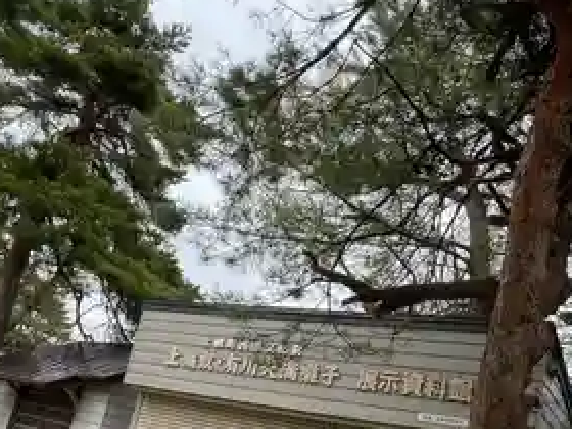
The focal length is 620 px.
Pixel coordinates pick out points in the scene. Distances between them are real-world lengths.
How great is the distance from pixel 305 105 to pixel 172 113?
1.21m

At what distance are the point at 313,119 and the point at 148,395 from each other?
16.7ft

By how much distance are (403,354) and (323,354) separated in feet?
3.24

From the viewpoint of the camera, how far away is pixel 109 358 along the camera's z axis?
983 cm

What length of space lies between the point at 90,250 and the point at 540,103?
26.5 ft

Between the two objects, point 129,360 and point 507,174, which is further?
point 129,360

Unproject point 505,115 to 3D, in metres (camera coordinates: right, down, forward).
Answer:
(1.71, -0.74, 4.87)

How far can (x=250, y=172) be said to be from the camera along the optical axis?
529 cm

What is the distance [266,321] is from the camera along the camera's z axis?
25.6 feet

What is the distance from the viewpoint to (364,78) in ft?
16.5

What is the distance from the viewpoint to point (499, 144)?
4934 mm

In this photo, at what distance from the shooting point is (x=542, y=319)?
11.3ft

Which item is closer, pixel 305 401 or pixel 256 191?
pixel 256 191

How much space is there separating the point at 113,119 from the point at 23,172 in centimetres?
225

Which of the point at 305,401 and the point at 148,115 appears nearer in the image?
the point at 305,401

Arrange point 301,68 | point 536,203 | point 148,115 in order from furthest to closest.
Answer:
point 148,115 → point 301,68 → point 536,203

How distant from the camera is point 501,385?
3265mm

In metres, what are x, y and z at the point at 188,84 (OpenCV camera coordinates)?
(-0.77, -1.01, 5.21)

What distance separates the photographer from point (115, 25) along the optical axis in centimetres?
1169

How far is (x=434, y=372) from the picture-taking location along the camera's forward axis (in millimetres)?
6294

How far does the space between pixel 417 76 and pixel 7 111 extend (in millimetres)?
9675

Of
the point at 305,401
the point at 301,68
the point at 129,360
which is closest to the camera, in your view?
the point at 301,68

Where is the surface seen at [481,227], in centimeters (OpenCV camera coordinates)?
(200, 17, 627)
